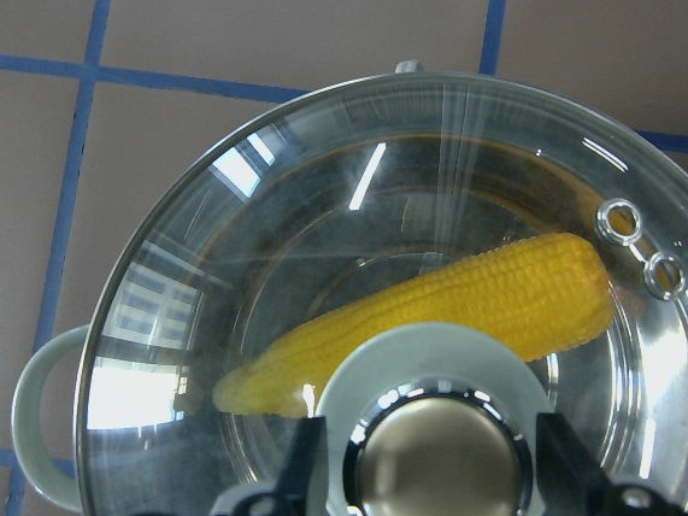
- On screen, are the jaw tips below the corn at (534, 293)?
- Yes.
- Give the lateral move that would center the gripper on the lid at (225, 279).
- About 8.0 cm left.
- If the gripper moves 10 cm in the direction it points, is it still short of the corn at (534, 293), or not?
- no
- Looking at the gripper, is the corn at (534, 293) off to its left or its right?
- Right, I think.
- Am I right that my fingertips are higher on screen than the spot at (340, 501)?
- Yes.
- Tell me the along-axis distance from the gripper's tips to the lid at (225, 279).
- I'd say 7.4 cm.
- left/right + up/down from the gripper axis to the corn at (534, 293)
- Go 4.8 cm right and 2.9 cm up.
